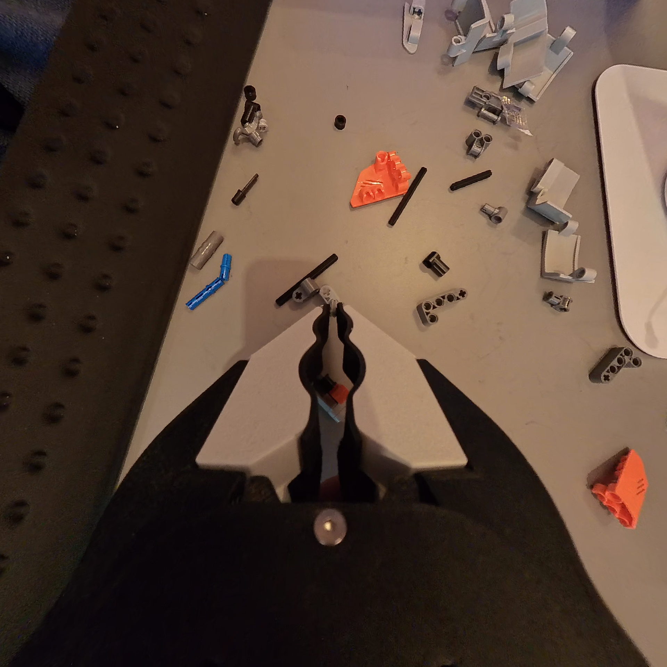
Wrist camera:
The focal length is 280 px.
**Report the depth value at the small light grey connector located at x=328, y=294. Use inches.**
6.7

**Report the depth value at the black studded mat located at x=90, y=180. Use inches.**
5.7

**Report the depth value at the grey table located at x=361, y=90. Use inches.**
7.6

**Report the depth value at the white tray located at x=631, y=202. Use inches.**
7.9

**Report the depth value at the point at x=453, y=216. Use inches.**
7.4

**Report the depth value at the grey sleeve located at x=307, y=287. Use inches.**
6.4

